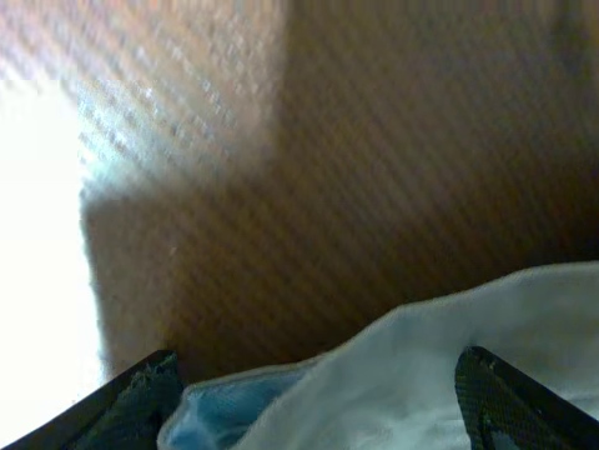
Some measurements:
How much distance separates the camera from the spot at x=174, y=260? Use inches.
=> 3.6 inches
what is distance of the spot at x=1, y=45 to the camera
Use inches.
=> 2.9 inches
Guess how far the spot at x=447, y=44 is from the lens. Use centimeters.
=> 8.9 centimeters
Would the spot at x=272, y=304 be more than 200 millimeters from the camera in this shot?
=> no
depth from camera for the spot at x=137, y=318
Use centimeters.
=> 9.3 centimeters
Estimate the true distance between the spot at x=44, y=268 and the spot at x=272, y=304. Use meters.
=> 0.049 meters
